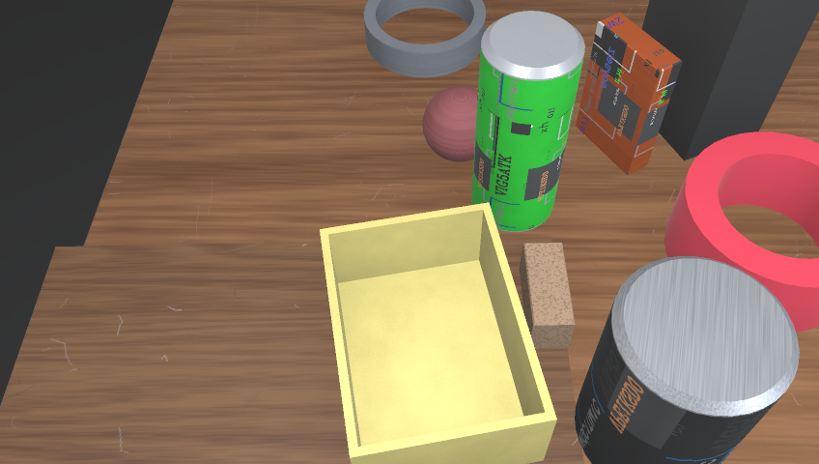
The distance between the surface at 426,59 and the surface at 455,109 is 0.09 meters.
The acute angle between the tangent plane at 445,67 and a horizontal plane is 90 degrees.
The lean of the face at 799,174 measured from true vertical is 0 degrees.
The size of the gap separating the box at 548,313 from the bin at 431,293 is 0.01 meters.
